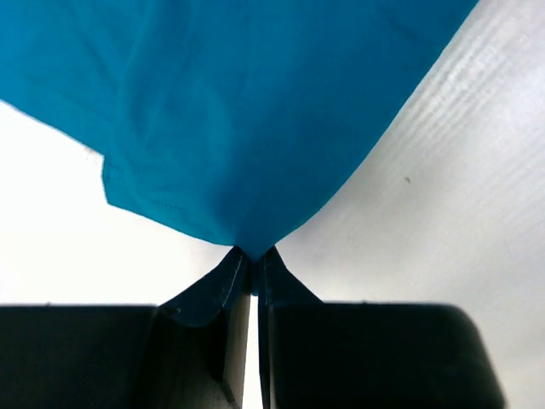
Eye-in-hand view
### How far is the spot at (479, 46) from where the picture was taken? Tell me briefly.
About 109 millimeters.

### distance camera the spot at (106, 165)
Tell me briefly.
About 167 millimeters.

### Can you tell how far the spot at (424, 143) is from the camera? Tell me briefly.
Roughly 130 millimeters.

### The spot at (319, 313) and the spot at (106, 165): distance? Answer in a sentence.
They're about 163 millimeters apart.

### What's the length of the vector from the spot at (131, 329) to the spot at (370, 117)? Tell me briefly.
Estimated: 118 millimeters.

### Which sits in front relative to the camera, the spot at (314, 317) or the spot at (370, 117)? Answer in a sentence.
I'd say the spot at (314, 317).

